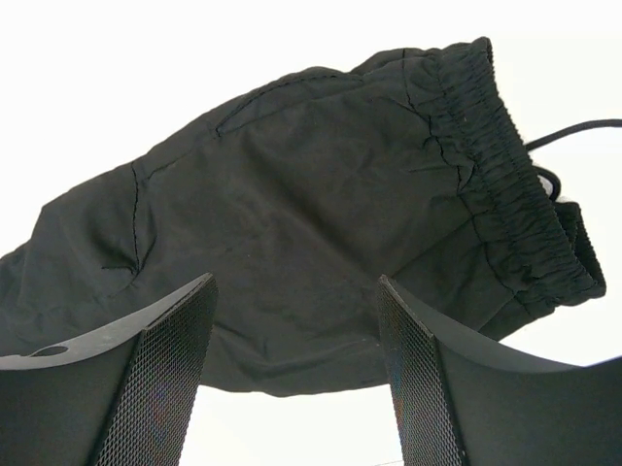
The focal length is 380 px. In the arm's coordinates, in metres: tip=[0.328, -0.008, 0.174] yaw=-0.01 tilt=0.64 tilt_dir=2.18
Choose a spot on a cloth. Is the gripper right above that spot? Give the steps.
Cloth: pixel (311, 222)
Spot straight below the gripper: (376, 200)
Error right in the picture ≈ -0.043 m
Error up in the picture ≈ -0.020 m
Picture right, in the arm's axes = (cos(yaw), sin(yaw)) = (cos(-0.01), sin(-0.01)) = (1.000, -0.010)
Picture up, in the arm's axes = (-sin(yaw), cos(yaw)) = (0.010, 1.000)
Move = error right * picture right + error up * picture up = -0.043 * (1.000, -0.010) + (-0.020) * (0.010, 1.000) = (-0.043, -0.020) m
Target = tip + move = (0.328, -0.008) + (-0.043, -0.020) = (0.285, -0.028) m
Distance to move = sqrt((-0.043)^2 + (-0.020)^2) = 0.047 m
Lined up (within 0.02 m)? 0.047 >= 0.02, so no
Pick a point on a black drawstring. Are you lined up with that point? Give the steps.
Black drawstring: pixel (572, 130)
Spot straight below the gripper: (376, 200)
Error right in the picture ≈ 0.111 m
Error up in the picture ≈ 0.047 m
Picture right, in the arm's axes = (cos(yaw), sin(yaw)) = (cos(-0.01), sin(-0.01)) = (1.000, -0.010)
Picture up, in the arm's axes = (-sin(yaw), cos(yaw)) = (0.010, 1.000)
Move = error right * picture right + error up * picture up = 0.111 * (1.000, -0.010) + 0.047 * (0.010, 1.000) = (0.111, 0.046) m
Target = tip + move = (0.328, -0.008) + (0.111, 0.046) = (0.439, 0.038) m
Distance to move = sqrt(0.111^2 + 0.046^2) = 0.120 m
Lined up (within 0.02 m)? 0.120 >= 0.02, so no
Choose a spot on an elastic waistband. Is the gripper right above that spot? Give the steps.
Elastic waistband: pixel (496, 184)
Spot straight below the gripper: (376, 200)
Error right in the picture ≈ 0.072 m
Error up in the picture ≈ 0.019 m
Picture right, in the arm's axes = (cos(yaw), sin(yaw)) = (cos(-0.01), sin(-0.01)) = (1.000, -0.010)
Picture up, in the arm's axes = (-sin(yaw), cos(yaw)) = (0.010, 1.000)
Move = error right * picture right + error up * picture up = 0.072 * (1.000, -0.010) + 0.019 * (0.010, 1.000) = (0.072, 0.018) m
Target = tip + move = (0.328, -0.008) + (0.072, 0.018) = (0.400, 0.010) m
Distance to move = sqrt(0.072^2 + 0.018^2) = 0.074 m
Lined up (within 0.02 m)? 0.074 >= 0.02, so no
